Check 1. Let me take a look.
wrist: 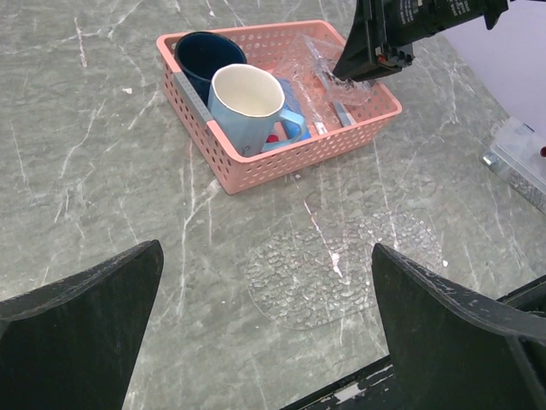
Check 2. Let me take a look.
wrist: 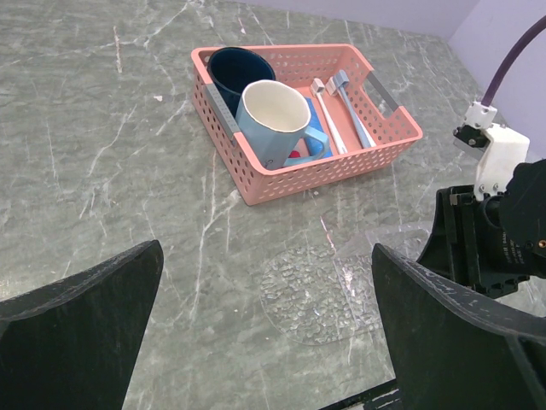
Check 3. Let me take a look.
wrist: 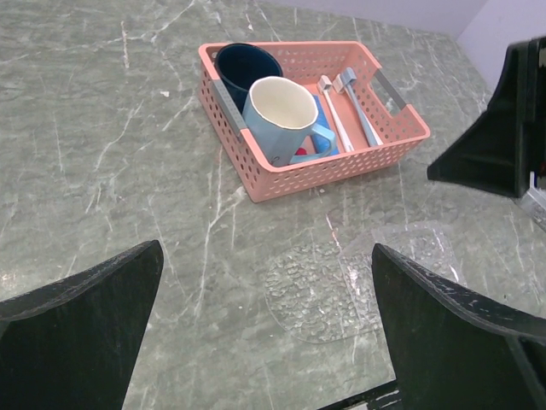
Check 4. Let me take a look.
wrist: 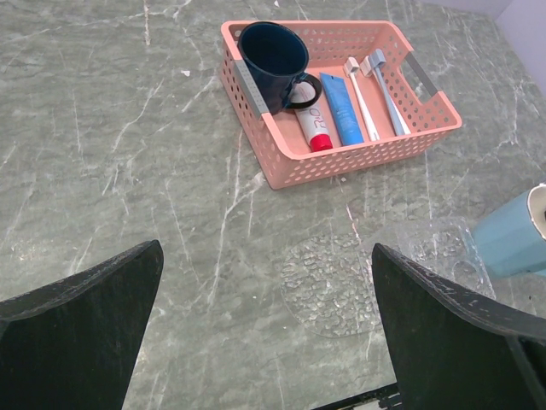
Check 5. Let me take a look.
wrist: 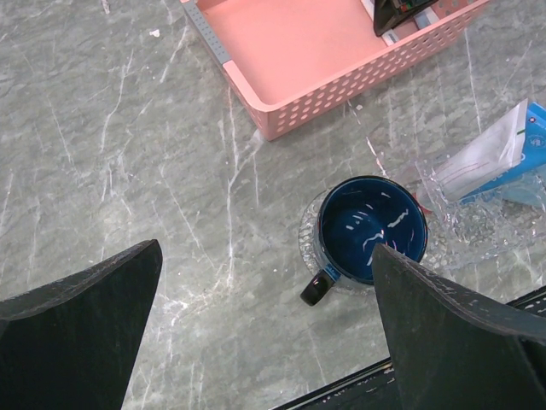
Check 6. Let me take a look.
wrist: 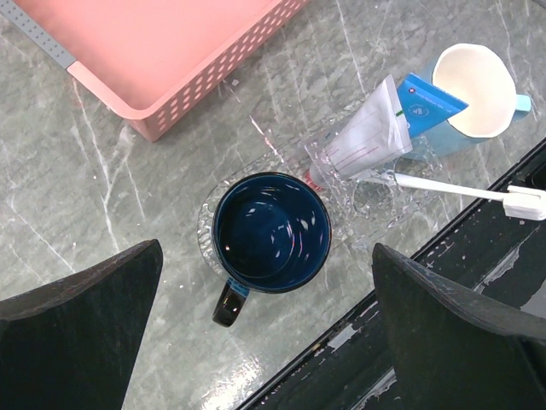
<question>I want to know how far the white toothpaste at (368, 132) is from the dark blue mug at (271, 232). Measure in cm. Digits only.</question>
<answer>14.0</answer>
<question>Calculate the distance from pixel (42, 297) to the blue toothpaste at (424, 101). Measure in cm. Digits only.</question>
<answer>24.6</answer>
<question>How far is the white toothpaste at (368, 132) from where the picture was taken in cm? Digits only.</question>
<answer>24.9</answer>
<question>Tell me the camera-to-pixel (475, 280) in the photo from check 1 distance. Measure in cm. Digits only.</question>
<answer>52.0</answer>
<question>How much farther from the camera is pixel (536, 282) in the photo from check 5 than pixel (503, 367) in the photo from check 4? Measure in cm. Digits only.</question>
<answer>31.0</answer>
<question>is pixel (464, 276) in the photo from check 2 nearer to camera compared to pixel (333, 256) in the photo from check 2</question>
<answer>Yep</answer>
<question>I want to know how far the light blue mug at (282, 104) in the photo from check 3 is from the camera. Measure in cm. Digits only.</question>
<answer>44.9</answer>
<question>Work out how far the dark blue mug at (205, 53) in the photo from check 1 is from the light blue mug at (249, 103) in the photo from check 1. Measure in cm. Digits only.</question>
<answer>12.1</answer>
